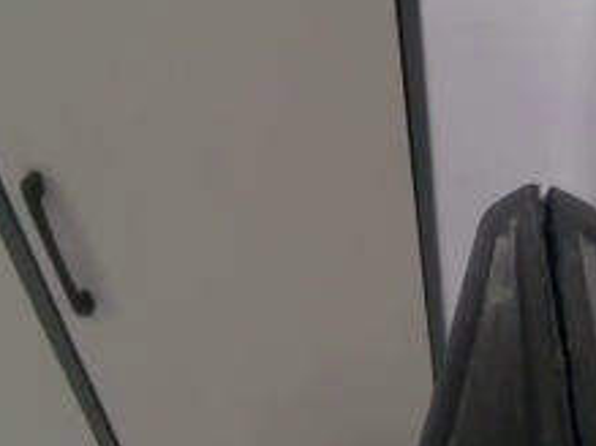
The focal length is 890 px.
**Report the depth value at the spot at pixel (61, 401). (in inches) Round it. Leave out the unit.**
27

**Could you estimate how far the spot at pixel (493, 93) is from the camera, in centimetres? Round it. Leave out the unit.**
82

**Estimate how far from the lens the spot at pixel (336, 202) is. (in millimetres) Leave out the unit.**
563

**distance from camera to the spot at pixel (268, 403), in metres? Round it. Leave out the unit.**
0.67

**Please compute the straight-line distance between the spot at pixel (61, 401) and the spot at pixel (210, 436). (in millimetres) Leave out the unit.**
111

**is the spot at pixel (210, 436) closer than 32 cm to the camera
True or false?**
false

